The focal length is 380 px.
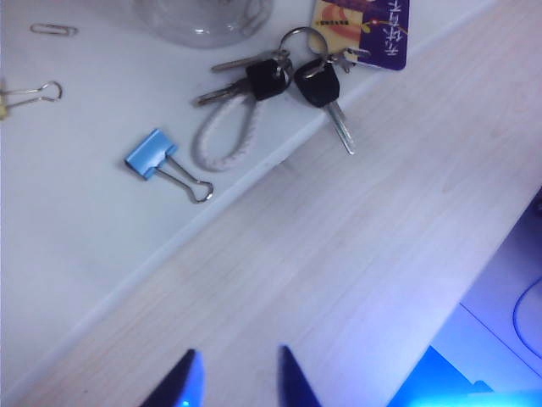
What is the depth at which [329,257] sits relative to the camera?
0.27 metres

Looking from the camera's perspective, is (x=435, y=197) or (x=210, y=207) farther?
(x=435, y=197)

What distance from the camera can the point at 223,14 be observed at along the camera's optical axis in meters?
0.26

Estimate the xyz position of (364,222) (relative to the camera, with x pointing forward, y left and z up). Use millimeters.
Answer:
(288, -65, -13)

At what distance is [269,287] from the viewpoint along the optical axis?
0.853 feet

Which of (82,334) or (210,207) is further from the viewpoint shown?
(210,207)

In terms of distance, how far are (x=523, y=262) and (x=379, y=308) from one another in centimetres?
103.2

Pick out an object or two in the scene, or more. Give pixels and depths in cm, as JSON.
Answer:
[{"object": "blue binder clip", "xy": [152, 153], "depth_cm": 21.0}]

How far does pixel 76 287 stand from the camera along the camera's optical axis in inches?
7.44

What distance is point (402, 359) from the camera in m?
0.26

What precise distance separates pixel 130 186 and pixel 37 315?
7.5 centimetres

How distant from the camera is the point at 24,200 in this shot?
200 millimetres

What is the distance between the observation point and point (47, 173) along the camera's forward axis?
207 mm

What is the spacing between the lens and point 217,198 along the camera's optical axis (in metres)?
0.22

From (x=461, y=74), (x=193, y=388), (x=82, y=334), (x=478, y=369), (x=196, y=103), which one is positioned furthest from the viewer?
(x=478, y=369)

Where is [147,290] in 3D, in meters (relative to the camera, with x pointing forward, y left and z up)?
(0.248, 0.084, -0.055)

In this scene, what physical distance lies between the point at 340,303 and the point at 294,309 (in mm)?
32

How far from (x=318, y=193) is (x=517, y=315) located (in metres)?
1.00
